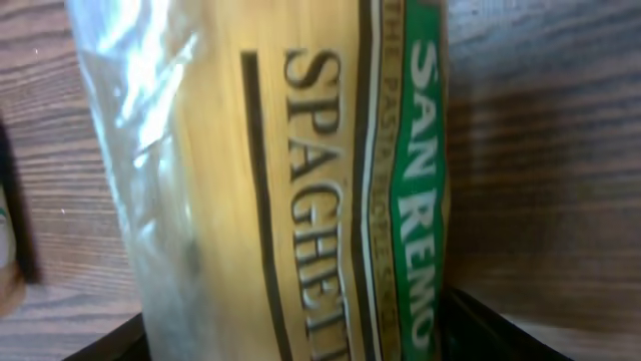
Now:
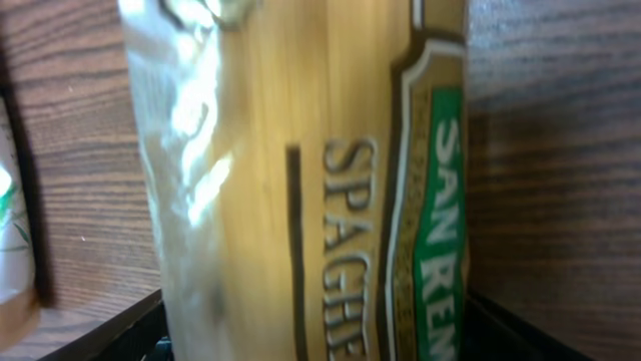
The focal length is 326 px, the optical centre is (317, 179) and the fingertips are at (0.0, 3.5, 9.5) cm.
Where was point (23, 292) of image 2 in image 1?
[5, 266]
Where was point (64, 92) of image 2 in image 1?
[30, 55]
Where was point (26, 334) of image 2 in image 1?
[12, 310]
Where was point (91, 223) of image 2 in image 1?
[70, 194]
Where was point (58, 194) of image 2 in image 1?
[33, 165]
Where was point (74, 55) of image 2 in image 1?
[38, 13]
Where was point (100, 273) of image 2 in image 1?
[83, 245]
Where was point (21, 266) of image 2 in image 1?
[1, 240]
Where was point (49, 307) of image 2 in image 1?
[34, 282]
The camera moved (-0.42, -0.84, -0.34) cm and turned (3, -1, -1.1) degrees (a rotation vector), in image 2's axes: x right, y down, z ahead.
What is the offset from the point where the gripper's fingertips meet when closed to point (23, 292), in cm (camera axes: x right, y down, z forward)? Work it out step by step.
In image 1: (5, 266)
Lens distortion: small
Without the rotation = (5, 266) rotated by (-3, 1, 1.1) degrees = (9, 277)
Disparity in y = 277 - 292 = -15 px
Pixels from centre = 277 - 179 = 98 px
Depth = (focal length · move down - pixels from centre · move ahead) / disparity = (326 · (-0.84) - 98 · (-0.34)) / (-15) = (-273.84 - (-33.32)) / (-15) = -240.52 / (-15) = 16.0 cm
Right of the camera ≈ -14.6 cm
Down from the camera ≈ 5.7 cm
Offset = (right, down, depth) - fingertips = (-14.6, 5.7, 16.0) - (0.0, 3.5, 9.5) = (-14.6, 2.2, 6.5) cm
If I closed now, would that point be between the fingertips? no
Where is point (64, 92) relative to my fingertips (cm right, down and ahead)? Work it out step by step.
In image 1: (30, 55)
Lens distortion: small
Without the rotation = (30, 55) rotated by (-3, 1, 1.1) degrees = (47, 71)
Disparity in y = 71 - 92 = -21 px
Pixels from centre = 71 - 179 = -108 px
Depth = (focal length · move down - pixels from centre · move ahead) / disparity = (326 · (-0.84) - (-108) · (-0.34)) / (-21) = (-273.84 - 36.72) / (-21) = -310.56 / (-21) = 14.8 cm
Right of the camera = (x - centre x) · depth / focal length = (64 - 317) · 14.8 / 326 = -11.5 cm
Down from the camera = (y - centre y) · depth / focal length = (92 - 179) · 14.8 / 326 = -3.9 cm
Offset = (right, down, depth) - fingertips = (-11.5, -3.9, 14.8) - (0.0, 3.5, 9.5) = (-11.5, -7.4, 5.3) cm
If I closed now, would that point be between the fingertips? no
